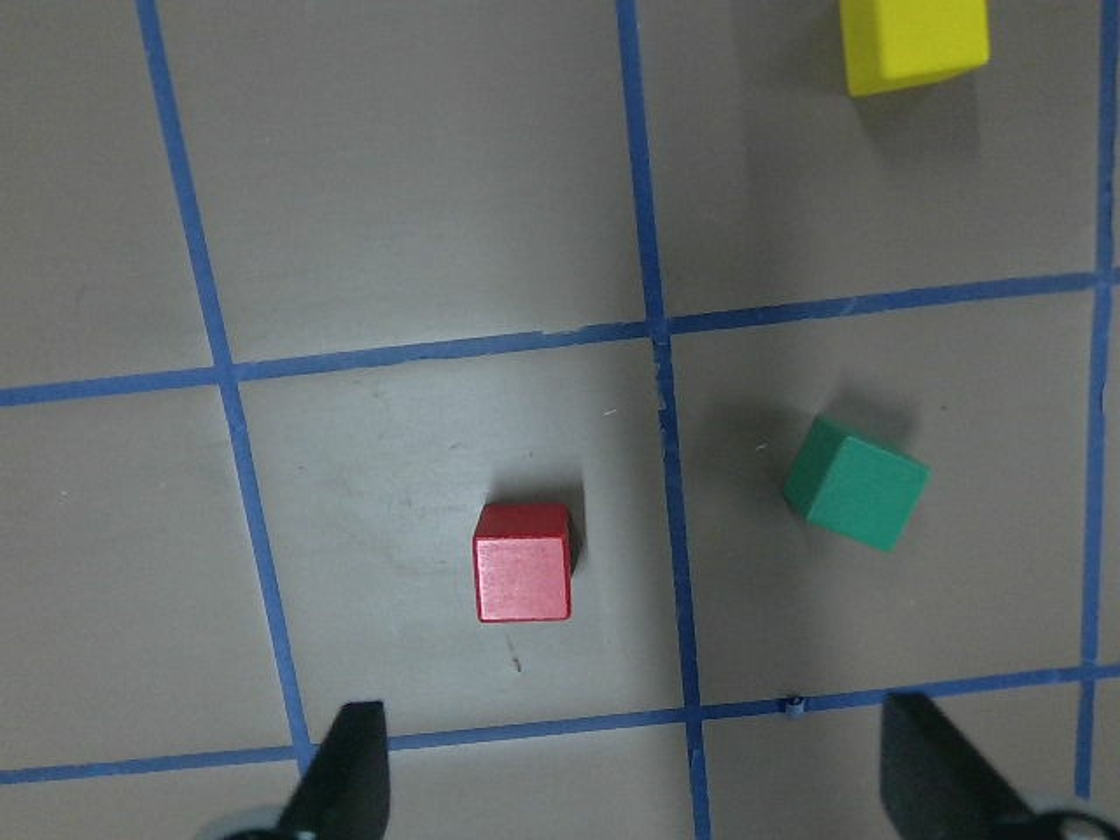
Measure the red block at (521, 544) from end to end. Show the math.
True size ≈ 6.4 cm
Opposite edges: (521, 504), (521, 620)
Size in the image = 620 - 504 = 116 px
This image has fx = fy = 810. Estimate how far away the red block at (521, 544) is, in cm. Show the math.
Distance from the camera = focal length · true size / size in the image = 810 · 6.4 / 116 = 44.7 cm
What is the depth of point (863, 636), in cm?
48.2
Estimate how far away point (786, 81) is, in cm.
41.2
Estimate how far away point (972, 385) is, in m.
0.448
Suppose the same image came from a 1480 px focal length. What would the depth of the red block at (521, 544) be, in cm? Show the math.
Distance from the camera = focal length · true size / size in the image = 1480 · 6.4 / 116 = 81.7 cm
